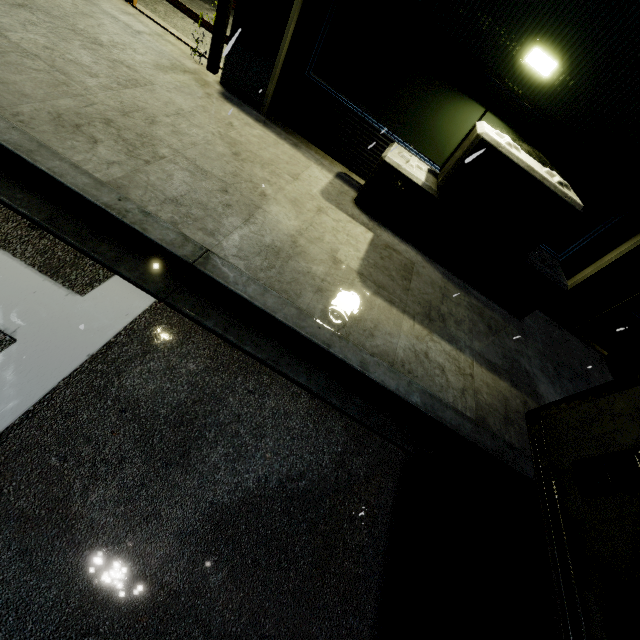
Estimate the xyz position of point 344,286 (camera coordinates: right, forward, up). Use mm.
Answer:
(329, 4297, 450)

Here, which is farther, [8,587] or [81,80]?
[81,80]

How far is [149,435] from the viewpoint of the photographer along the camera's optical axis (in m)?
2.51

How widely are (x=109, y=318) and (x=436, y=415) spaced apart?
3.50 metres

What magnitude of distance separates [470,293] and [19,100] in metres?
6.83

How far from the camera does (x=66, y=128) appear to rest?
11.9 ft

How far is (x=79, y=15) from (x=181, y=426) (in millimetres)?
7010

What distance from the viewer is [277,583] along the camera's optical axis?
2336mm

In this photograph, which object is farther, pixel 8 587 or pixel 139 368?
pixel 139 368

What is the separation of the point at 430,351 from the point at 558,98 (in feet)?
14.7

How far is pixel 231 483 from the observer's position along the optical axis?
8.45 feet

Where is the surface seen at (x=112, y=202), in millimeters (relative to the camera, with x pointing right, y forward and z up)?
(-2137, 3295, 1210)

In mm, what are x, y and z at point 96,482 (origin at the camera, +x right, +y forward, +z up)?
(-1539, 2203, -1119)

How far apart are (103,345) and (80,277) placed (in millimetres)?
769

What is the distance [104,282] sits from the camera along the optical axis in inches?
121

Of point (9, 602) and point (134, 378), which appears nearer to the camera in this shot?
point (9, 602)

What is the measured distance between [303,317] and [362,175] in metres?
4.36

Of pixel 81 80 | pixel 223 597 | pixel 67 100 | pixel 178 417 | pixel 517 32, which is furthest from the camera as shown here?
pixel 517 32

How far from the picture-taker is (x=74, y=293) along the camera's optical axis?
2877 millimetres

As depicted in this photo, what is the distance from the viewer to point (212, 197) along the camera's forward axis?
4113 mm

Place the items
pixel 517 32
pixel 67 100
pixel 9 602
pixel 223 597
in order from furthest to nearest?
pixel 517 32, pixel 67 100, pixel 223 597, pixel 9 602

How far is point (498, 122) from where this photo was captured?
18.0ft

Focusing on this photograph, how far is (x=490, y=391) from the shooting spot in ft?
14.5
